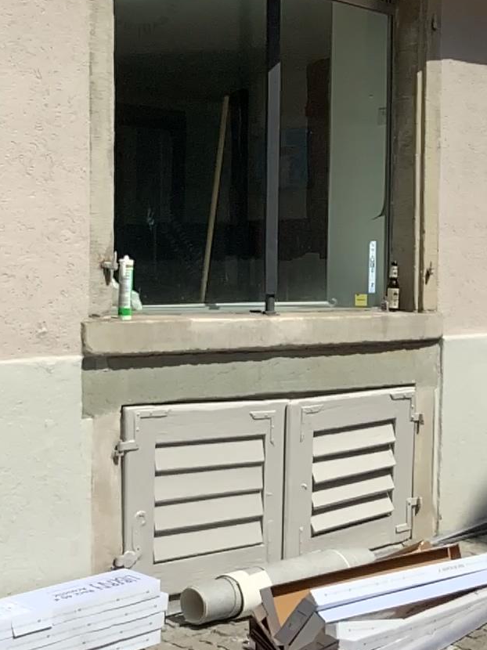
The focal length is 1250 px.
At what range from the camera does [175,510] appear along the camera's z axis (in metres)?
4.84

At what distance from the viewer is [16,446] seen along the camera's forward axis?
13.9 feet

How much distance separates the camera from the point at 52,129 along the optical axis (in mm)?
4269

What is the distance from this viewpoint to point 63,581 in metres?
4.36

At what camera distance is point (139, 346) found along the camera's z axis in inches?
183
